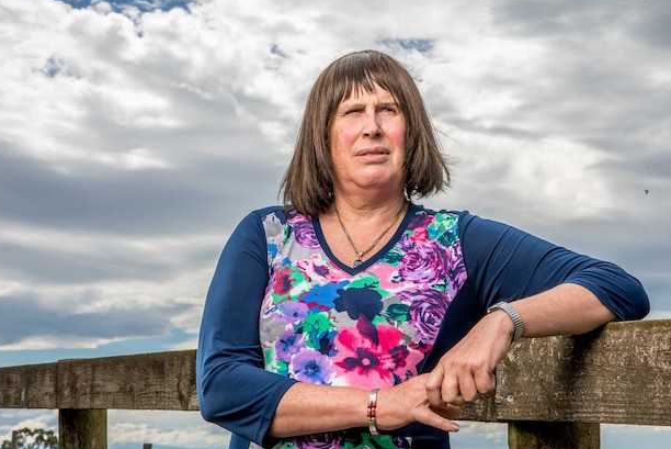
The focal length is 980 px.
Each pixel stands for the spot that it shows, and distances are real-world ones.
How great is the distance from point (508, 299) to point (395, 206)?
0.38 metres

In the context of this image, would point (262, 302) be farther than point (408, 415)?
Yes

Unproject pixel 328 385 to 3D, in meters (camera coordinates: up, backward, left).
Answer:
(-0.36, -2.18, 0.02)

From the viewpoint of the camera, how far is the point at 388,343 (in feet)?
7.45

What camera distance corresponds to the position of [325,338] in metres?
2.27

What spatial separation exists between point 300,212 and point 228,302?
0.34 metres

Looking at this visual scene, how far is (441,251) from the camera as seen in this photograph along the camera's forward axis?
242cm

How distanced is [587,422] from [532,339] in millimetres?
217

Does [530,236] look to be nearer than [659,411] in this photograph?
No

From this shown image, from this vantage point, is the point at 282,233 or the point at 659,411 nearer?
the point at 659,411

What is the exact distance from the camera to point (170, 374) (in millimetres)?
3464

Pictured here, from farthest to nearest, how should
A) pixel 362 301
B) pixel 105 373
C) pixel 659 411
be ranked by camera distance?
1. pixel 105 373
2. pixel 362 301
3. pixel 659 411

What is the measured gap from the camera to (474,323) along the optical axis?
245 centimetres

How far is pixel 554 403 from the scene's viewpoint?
2157mm

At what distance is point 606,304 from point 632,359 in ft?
0.56

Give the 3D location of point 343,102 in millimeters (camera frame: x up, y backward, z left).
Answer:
(313, -2516, -21)

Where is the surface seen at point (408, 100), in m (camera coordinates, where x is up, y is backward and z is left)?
(0.32, -2.52, -0.19)

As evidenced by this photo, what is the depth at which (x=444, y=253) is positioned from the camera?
242 centimetres

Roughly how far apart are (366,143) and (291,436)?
0.75 metres

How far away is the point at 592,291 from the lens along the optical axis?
213cm

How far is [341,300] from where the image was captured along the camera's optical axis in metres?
2.30

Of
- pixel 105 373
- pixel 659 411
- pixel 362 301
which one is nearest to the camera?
pixel 659 411

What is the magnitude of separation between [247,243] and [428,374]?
0.67 metres
